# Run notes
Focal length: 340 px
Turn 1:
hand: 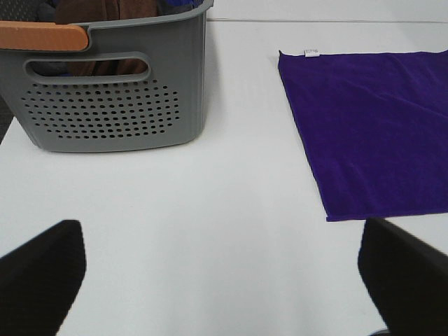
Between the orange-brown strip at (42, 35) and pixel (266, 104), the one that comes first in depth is the orange-brown strip at (42, 35).
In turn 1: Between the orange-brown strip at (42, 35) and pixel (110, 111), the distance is 109mm.
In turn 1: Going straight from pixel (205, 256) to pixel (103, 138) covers 191mm.
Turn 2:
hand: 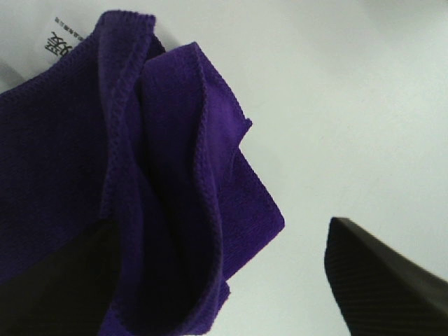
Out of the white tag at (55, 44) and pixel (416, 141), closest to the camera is the white tag at (55, 44).
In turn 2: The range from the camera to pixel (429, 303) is 70mm.
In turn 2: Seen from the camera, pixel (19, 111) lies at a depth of 160mm.
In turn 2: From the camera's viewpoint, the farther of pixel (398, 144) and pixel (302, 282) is pixel (398, 144).
